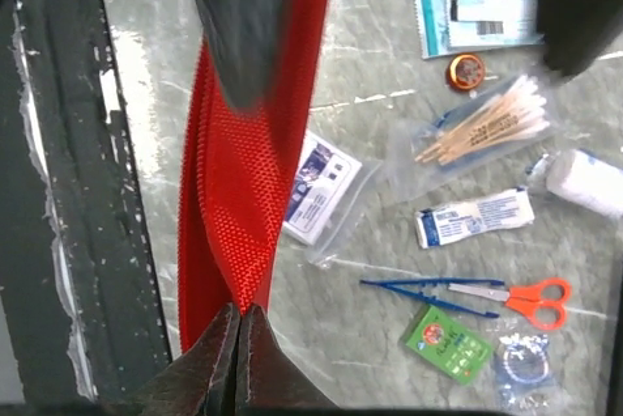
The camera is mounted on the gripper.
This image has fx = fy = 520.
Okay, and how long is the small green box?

Roughly 6.1 cm.

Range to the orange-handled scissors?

Roughly 38.4 cm.

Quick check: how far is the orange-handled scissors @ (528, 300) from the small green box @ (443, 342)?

Roughly 7.5 cm.

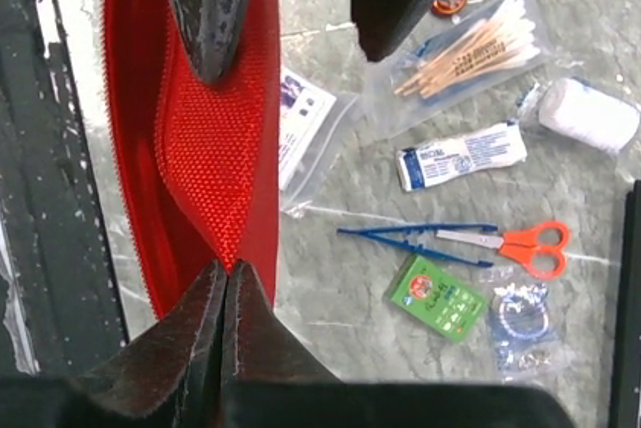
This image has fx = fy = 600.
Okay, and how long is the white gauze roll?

Roughly 5.8 cm.

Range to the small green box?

Roughly 39.1 cm.

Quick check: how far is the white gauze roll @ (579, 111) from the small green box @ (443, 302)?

Roughly 14.8 cm.

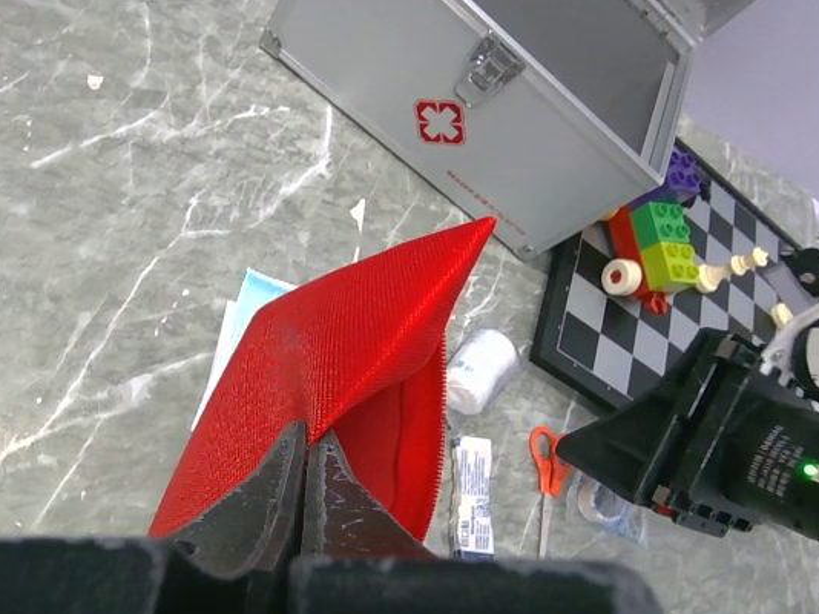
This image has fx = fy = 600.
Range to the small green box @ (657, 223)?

Roughly 43.9 cm.

